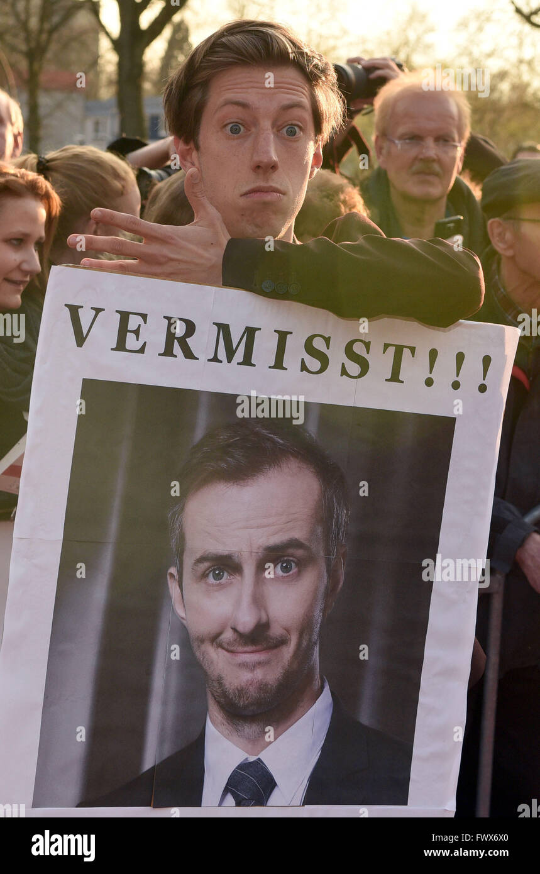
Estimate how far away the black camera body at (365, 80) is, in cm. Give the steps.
Opposite edges: (334, 70), (404, 70)
Actual span ≈ 25.0 cm
Span in the image = 404 − 334 = 70 px
Focal length ≈ 940 px
Depth = focal length × actual span ÷ span in the image = 940 × 25.0 ÷ 70 = 335.7 cm
